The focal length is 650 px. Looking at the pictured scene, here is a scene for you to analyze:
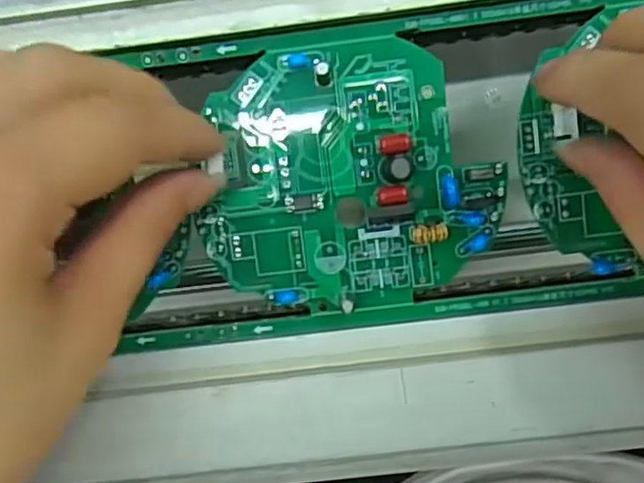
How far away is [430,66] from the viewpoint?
203 mm

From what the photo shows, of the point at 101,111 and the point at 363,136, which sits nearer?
the point at 101,111

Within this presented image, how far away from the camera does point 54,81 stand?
14.9 cm

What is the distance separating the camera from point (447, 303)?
21.3 centimetres

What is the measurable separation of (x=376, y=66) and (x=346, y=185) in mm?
38

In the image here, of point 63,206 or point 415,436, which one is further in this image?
point 415,436

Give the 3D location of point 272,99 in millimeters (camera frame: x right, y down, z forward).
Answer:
(-16, -45, 206)

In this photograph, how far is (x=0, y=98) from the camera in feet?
0.454

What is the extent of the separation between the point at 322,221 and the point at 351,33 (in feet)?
0.195

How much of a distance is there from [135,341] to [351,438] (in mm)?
78

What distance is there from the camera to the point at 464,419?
203 millimetres

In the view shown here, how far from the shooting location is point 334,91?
20.5cm

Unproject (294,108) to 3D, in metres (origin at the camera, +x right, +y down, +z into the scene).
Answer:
(-0.009, -0.042, 0.207)

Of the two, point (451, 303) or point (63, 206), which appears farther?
point (451, 303)

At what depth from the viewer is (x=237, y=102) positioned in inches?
8.15

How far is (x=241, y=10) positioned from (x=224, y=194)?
57mm

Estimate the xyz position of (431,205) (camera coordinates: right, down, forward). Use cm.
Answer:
(3.5, -1.2, 20.8)

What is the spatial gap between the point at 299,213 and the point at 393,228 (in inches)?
1.20

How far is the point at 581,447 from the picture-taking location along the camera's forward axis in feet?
0.668

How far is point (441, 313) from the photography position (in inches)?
8.34

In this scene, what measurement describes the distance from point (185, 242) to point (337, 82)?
0.234ft
